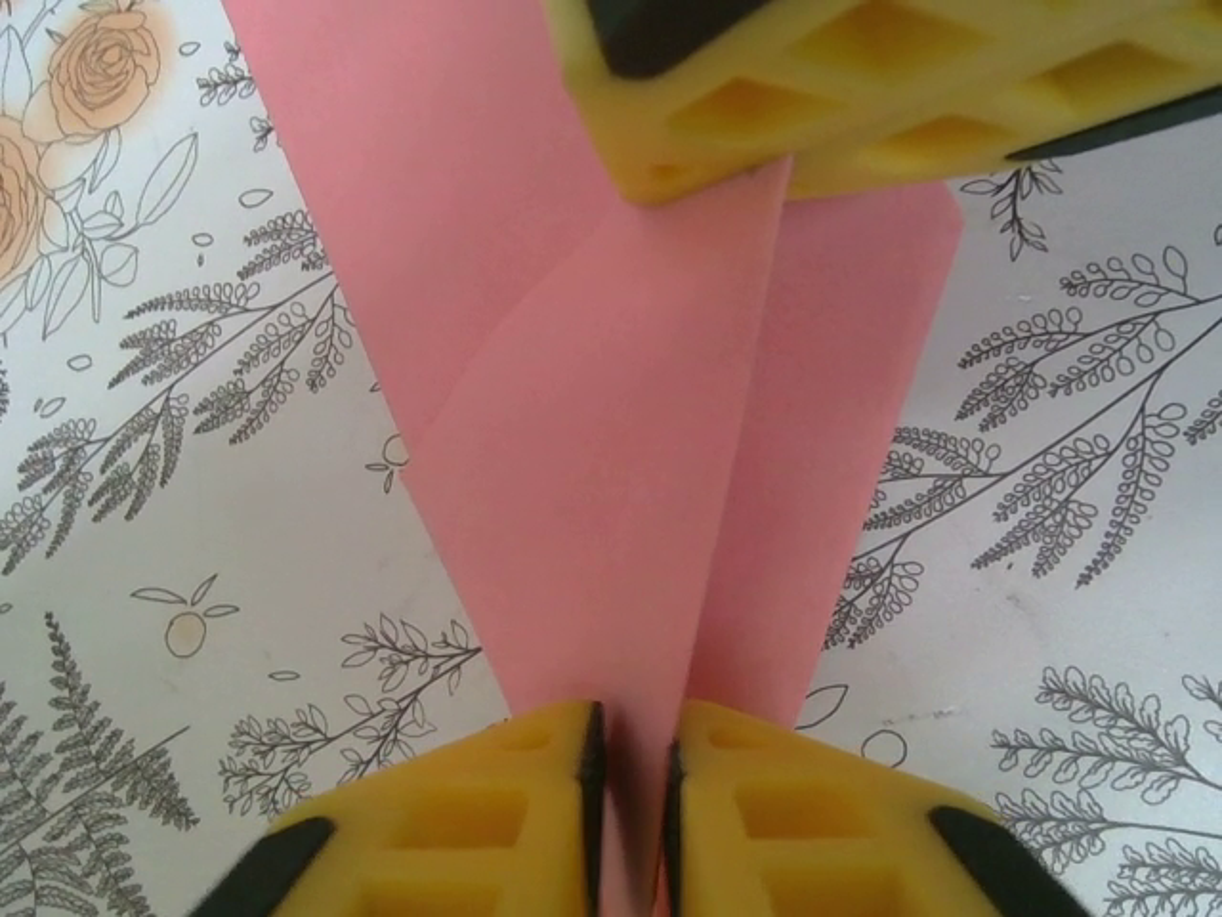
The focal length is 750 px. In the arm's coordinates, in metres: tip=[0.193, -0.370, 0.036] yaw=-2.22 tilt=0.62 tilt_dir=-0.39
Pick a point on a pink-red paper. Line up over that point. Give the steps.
Pink-red paper: at (642, 400)
Where the gripper would land: (633, 730)
Error right in the picture ≈ 0.002 m
Error up in the picture ≈ 0.043 m
Picture right, in the arm's axes = (cos(yaw), sin(yaw)) = (cos(-2.22), sin(-2.22)) = (-0.605, -0.797)
Picture up, in the arm's axes = (-sin(yaw), cos(yaw)) = (0.797, -0.605)
Move = error right × picture right + error up × picture up = 0.002 × (-0.605, -0.797) + 0.043 × (0.797, -0.605) = (0.033, -0.028) m
New position = tip + move = (0.193, -0.370) + (0.033, -0.028) = (0.226, -0.398) m
Distance to move = √(0.033² + (-0.028)²) = 0.043 m
Lined up before moving (within 0.02 m)? 0.043 ≥ 0.02, so no
